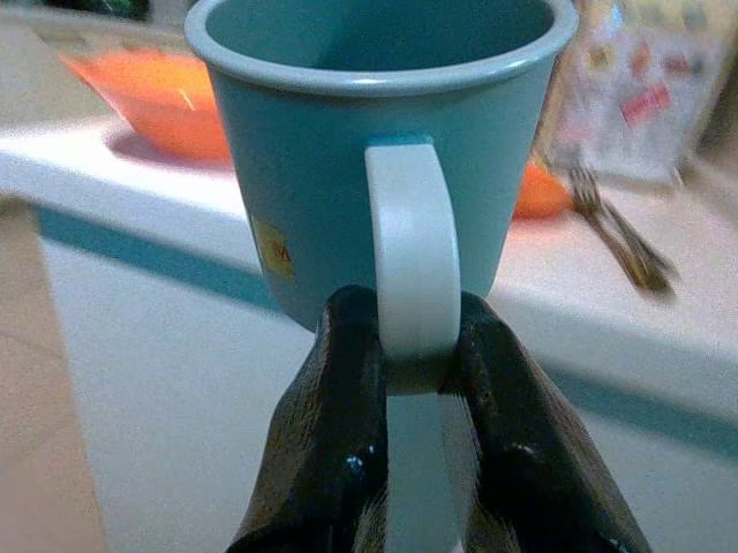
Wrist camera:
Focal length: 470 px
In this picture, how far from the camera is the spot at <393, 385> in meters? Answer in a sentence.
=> I'd say 0.079 m.
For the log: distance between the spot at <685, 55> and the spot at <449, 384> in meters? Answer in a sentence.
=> That's roughly 0.514 m.
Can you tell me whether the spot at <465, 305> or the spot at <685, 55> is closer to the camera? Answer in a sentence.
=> It's the spot at <465, 305>.
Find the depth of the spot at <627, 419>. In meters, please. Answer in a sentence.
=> The spot at <627, 419> sits about 0.250 m away.
